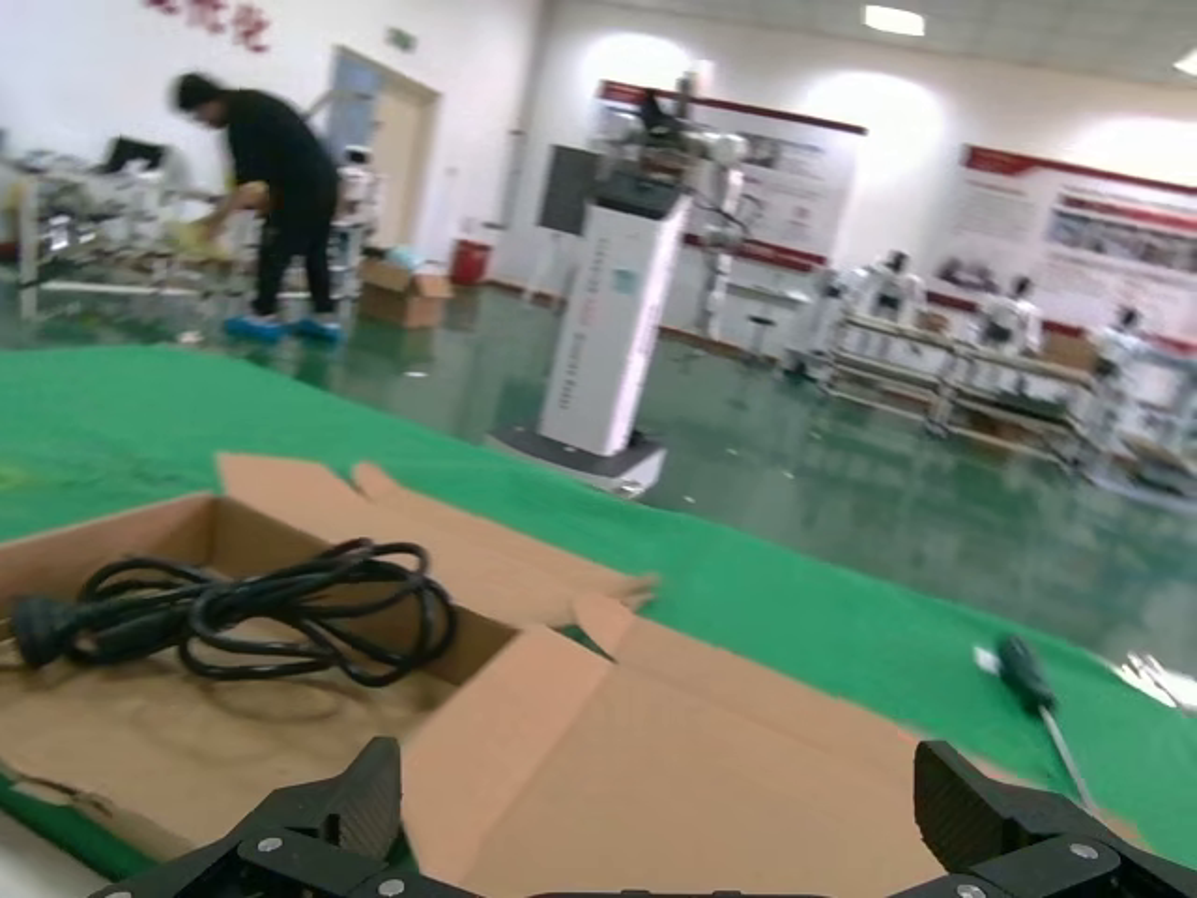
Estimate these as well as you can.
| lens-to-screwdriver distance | 587 millimeters. |
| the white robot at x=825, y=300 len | 907 millimeters. |
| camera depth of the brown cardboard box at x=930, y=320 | 6143 millimeters. |
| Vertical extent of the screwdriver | 24 millimeters. |
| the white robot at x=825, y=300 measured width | 383 millimeters. |
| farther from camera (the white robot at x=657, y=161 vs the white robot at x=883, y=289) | The white robot at x=883, y=289. |
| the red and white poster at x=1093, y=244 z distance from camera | 5854 millimeters. |
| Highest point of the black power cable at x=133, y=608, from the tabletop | 73 millimeters. |
